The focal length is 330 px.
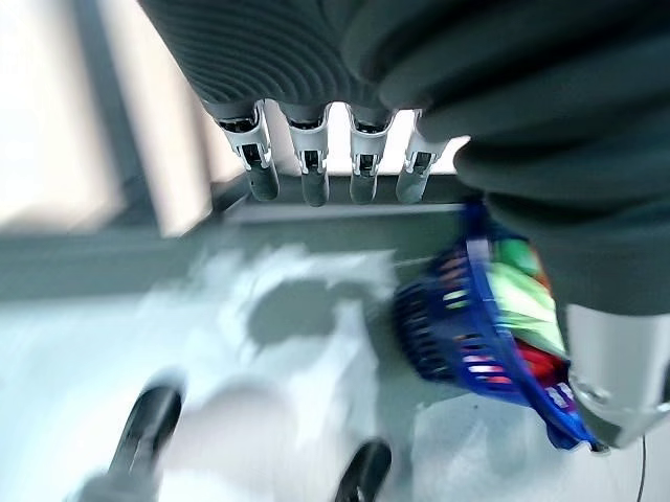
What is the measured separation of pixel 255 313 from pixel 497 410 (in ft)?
1.887

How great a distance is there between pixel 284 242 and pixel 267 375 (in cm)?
26.4

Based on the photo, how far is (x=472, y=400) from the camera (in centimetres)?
72.4

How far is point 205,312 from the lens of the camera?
60.0cm

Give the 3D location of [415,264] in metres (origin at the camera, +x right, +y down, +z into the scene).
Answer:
(0.170, -0.018, 0.761)

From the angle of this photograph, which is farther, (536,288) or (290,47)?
(536,288)

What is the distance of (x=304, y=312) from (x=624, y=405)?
21.07 inches

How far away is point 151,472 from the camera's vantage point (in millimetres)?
443

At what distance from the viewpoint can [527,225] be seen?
7.5cm

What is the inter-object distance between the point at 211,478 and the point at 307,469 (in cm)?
16.0

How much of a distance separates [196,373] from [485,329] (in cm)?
47.5

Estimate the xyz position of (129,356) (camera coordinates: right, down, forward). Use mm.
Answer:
(-356, 141, 549)

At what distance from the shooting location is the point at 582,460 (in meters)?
0.779

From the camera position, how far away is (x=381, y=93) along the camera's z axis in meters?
0.066

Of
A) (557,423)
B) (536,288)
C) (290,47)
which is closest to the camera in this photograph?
(290,47)

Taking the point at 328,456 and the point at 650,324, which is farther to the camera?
the point at 328,456

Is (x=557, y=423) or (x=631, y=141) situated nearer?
(x=631, y=141)

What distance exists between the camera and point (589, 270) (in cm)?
11.4

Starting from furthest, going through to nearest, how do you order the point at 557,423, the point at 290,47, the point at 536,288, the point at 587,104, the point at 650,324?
1. the point at 536,288
2. the point at 557,423
3. the point at 650,324
4. the point at 290,47
5. the point at 587,104

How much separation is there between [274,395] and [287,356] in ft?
0.240

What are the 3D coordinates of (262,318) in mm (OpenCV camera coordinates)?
(-153, 90, 626)

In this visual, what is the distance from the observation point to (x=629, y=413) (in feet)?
0.549

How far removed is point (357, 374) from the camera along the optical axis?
657 mm
